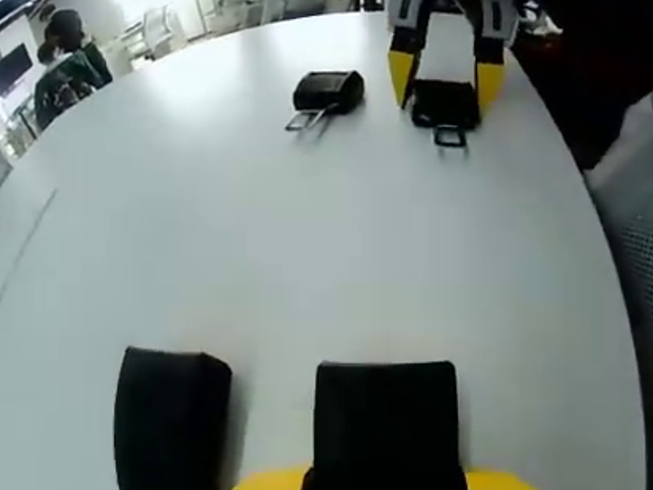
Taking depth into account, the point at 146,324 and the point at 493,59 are 0.29 meters apart.
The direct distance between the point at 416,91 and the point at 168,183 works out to 0.20 meters.
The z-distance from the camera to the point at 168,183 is 0.25 meters.
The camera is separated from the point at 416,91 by 0.23 meters.
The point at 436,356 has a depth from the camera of 0.13 meters.
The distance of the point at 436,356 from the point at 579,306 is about 0.08 meters.
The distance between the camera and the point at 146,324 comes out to 0.17 meters.
